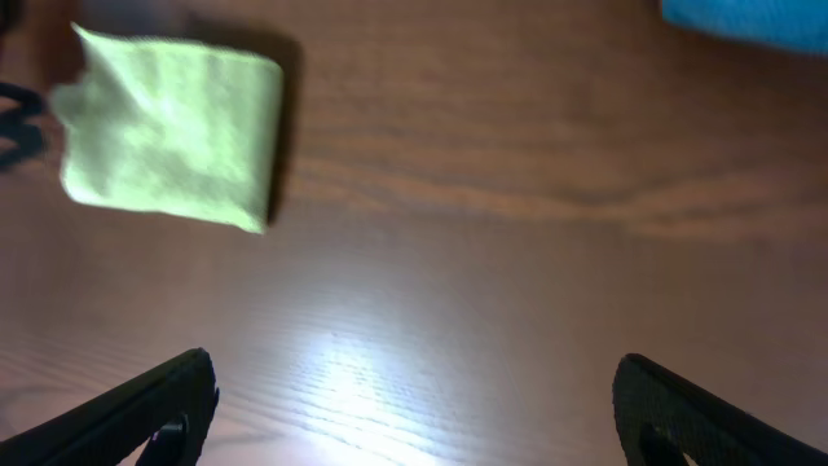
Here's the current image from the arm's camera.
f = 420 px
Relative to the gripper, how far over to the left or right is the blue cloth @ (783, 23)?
Right: 19.1 cm
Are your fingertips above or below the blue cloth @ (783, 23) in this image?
Below
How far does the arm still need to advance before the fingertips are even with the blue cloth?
16.9 cm
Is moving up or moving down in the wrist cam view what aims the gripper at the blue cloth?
Up
